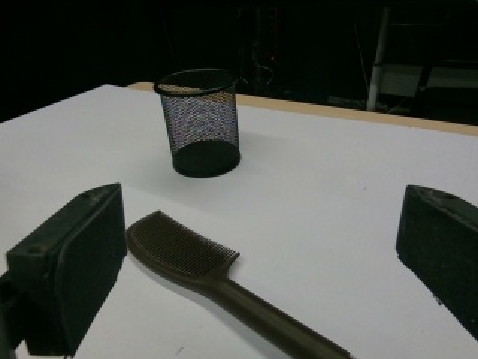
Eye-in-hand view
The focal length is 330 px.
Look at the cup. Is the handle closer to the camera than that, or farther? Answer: closer
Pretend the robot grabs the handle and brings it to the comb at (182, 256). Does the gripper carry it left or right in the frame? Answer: left
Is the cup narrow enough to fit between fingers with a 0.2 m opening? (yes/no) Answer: yes
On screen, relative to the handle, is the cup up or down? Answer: up
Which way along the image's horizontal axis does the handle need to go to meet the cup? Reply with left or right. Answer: left
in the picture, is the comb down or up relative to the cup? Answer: down
